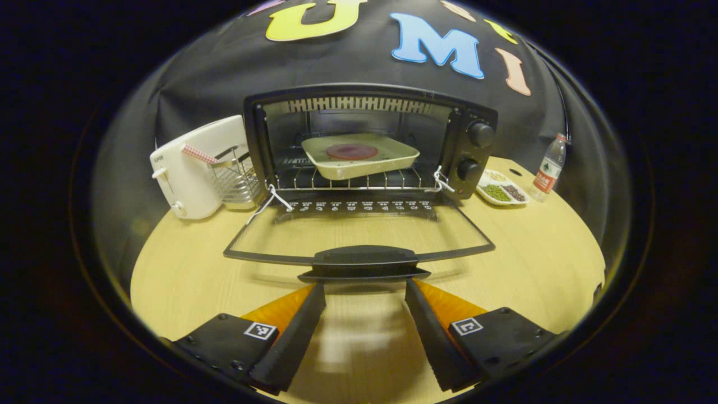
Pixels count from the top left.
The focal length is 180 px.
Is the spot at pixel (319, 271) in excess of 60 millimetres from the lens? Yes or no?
yes
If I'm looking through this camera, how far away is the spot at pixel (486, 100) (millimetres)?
approx. 423 millimetres
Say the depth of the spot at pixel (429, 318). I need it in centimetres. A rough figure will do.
approx. 8 centimetres
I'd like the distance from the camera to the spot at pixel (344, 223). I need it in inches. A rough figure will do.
approx. 10 inches
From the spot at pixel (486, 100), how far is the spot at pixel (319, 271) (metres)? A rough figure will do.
approx. 0.76 metres
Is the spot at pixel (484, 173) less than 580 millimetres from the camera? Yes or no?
yes
